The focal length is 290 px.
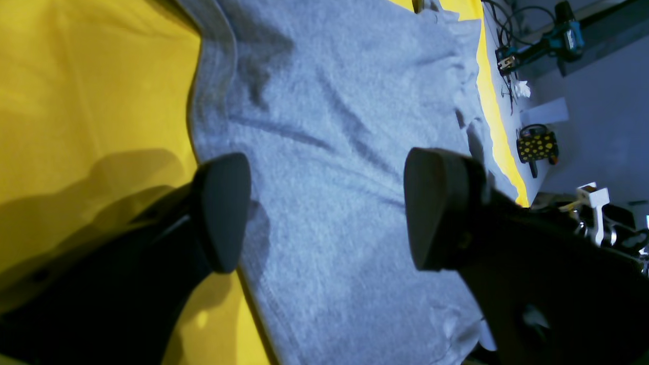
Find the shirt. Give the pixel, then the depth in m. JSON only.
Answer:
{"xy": [339, 154], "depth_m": 0.226}

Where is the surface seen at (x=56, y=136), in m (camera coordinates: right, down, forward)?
(-0.110, -0.019, 0.120)

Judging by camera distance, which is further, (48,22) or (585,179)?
(585,179)

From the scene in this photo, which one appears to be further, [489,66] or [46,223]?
[489,66]

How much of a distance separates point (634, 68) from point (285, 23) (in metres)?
1.46

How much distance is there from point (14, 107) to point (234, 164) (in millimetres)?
94

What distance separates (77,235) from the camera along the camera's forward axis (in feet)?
0.39

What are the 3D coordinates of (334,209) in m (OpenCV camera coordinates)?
(0.008, 0.021, 0.216)

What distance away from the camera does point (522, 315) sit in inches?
2.47

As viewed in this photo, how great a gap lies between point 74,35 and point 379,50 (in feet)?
0.79

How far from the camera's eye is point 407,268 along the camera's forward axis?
10.47 inches

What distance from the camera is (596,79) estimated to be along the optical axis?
1.08 meters

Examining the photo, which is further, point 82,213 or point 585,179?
point 585,179

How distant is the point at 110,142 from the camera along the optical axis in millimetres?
132

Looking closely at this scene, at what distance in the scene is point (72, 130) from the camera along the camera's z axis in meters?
0.12

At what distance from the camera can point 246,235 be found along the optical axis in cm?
16.6

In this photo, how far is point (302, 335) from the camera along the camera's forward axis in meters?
0.18

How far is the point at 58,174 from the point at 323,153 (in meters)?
0.15
